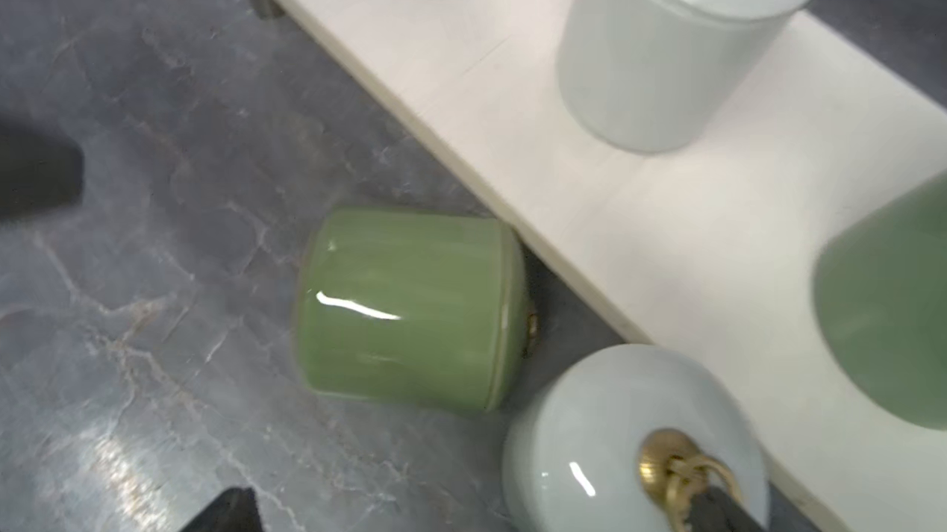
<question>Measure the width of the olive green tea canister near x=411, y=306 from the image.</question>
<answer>3.3 inches</answer>
